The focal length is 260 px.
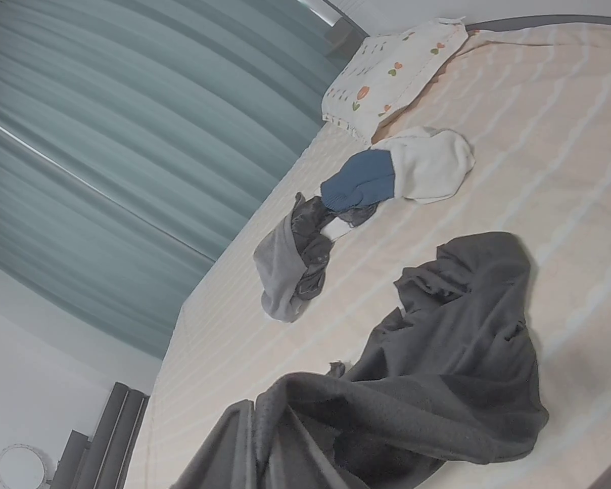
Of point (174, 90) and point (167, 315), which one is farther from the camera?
point (167, 315)

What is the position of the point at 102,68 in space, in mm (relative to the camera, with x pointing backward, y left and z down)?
(-1114, 1153, -1117)

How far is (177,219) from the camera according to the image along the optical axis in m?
1.706

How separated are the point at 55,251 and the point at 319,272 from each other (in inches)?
96.93

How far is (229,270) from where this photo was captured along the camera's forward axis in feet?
3.917

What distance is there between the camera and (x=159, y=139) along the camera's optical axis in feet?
4.636

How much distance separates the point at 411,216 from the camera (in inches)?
17.87

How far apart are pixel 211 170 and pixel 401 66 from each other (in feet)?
4.191

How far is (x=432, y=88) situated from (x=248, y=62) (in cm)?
112.6

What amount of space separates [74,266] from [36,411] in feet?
5.063

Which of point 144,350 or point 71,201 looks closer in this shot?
point 71,201

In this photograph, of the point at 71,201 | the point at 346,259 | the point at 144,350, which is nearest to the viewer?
the point at 346,259

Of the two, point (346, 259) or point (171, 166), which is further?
point (171, 166)

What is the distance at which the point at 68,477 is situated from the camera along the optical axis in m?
1.041

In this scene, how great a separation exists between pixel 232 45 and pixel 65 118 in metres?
1.196

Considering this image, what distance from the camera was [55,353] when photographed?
171.2 cm

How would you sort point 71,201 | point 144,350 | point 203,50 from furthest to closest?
point 144,350 > point 71,201 > point 203,50

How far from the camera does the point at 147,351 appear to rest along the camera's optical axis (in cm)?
245.4

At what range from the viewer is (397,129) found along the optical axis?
627 mm

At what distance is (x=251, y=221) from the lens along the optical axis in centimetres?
141.1

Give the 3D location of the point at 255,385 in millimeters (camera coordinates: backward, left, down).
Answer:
(-515, 101, 308)

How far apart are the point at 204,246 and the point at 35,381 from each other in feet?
7.578

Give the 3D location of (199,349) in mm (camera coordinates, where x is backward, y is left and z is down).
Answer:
(-922, 408, 414)
